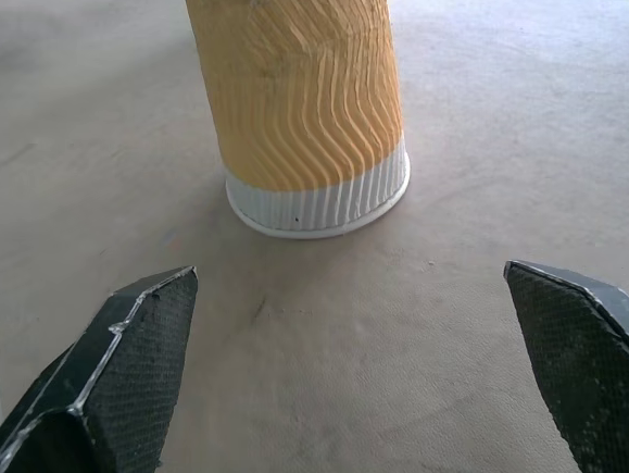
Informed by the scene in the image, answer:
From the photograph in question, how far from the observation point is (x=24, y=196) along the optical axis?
183mm

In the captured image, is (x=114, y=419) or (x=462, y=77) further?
(x=462, y=77)

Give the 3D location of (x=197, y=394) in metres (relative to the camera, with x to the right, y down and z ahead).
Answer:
(-0.030, 0.041, 0.111)

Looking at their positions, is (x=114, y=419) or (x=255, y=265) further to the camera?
(x=255, y=265)

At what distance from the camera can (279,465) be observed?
99 mm

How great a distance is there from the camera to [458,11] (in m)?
0.25

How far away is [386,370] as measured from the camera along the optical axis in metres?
0.11

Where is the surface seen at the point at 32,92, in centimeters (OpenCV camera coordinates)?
(-16.9, -8.6, 25.3)

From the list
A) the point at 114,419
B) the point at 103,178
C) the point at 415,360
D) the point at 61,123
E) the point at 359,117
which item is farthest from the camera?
the point at 61,123

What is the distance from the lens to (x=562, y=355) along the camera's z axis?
78 mm

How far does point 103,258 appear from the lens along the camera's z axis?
0.15 m

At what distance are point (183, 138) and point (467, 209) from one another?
129 mm

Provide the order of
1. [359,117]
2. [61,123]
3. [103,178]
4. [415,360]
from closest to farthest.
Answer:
[415,360], [359,117], [103,178], [61,123]

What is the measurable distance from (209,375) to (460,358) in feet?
0.22

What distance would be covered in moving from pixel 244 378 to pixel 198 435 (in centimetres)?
1.7

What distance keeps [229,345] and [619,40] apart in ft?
0.75

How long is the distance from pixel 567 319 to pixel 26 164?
0.23 metres

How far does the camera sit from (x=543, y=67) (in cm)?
20.0

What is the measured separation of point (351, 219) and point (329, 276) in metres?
0.03

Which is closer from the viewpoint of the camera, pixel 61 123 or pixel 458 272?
pixel 458 272

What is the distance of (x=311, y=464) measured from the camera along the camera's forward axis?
0.10 m

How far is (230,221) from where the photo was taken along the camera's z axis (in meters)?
0.15

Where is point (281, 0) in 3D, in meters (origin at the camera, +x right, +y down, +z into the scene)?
(-0.008, -0.060, 0.108)
